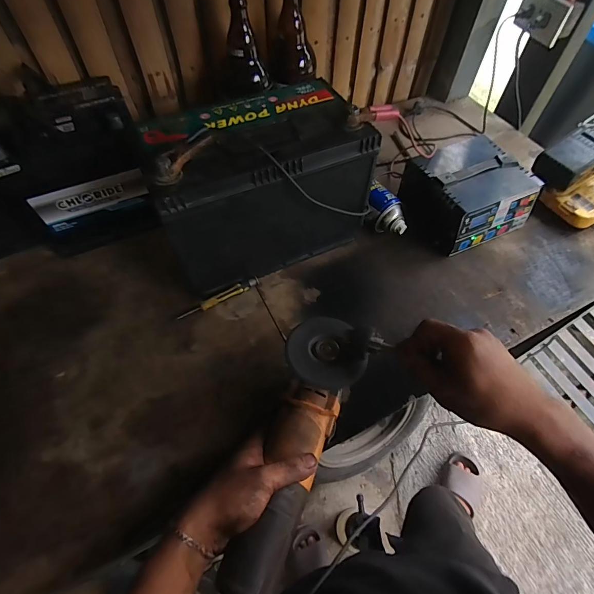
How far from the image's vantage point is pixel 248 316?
21.20 inches

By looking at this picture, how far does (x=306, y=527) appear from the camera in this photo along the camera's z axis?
1.180 m

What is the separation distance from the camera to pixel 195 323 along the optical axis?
53.0 cm

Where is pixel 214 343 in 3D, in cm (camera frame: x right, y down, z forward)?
(-12.1, 6.9, 51.4)

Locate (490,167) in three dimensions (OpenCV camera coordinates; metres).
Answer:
(0.326, -0.219, 0.587)

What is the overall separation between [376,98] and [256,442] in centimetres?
86.0

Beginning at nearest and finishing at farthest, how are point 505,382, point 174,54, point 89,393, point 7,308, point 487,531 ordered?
point 505,382
point 89,393
point 7,308
point 174,54
point 487,531

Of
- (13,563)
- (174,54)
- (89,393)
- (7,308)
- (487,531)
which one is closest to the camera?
(13,563)

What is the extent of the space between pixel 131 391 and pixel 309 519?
1.011m

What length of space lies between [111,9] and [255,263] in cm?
44.3

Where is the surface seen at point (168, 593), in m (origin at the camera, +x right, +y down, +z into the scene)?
(-0.103, 0.238, 0.279)

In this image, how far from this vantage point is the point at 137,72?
0.611 metres

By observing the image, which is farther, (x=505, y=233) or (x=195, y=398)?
(x=505, y=233)

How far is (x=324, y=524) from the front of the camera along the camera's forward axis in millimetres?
1203

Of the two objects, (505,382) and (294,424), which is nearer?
(505,382)

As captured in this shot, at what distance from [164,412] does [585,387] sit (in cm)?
149.8

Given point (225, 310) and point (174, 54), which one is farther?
point (174, 54)

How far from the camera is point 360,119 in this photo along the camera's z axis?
1.493 feet

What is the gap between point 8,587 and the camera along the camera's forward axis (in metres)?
0.360

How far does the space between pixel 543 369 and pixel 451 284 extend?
1.059 meters

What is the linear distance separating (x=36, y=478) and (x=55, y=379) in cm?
12.4

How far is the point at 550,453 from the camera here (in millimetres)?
286

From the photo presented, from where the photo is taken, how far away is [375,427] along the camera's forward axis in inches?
48.89
